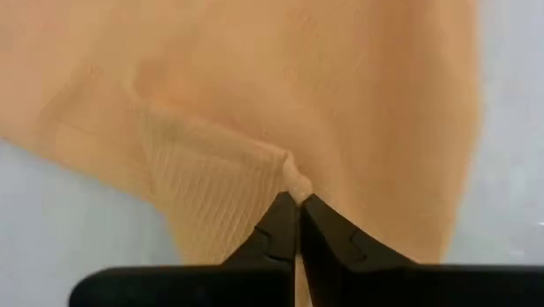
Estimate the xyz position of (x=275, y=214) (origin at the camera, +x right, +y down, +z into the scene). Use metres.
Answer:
(0.001, 0.018, 0.084)

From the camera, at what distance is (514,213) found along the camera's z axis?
0.149 meters

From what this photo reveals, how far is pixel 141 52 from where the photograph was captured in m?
0.137

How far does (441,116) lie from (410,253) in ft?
0.226

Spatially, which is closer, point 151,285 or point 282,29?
point 151,285

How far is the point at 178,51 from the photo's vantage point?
138 millimetres

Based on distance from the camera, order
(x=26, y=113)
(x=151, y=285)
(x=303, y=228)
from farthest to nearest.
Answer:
(x=26, y=113) > (x=303, y=228) > (x=151, y=285)

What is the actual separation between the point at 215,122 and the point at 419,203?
106 mm

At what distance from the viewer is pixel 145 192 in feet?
0.439

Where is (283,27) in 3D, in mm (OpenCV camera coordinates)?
(6, -63, 143)

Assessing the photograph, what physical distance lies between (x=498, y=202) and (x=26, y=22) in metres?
0.251

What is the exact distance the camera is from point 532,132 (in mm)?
155

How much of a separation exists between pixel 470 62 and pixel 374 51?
0.053m

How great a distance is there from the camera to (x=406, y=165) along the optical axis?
14.1cm

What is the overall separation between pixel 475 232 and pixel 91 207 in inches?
7.44

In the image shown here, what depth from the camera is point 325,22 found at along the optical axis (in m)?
0.144

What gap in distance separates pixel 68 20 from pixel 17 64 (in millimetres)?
31

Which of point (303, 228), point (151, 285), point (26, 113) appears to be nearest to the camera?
point (151, 285)

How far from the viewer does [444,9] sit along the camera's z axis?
0.486 feet

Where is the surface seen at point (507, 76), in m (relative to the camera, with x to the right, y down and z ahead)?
(0.129, -0.042, 0.158)

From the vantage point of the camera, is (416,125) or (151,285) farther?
(416,125)

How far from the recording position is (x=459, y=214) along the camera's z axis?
5.65 inches
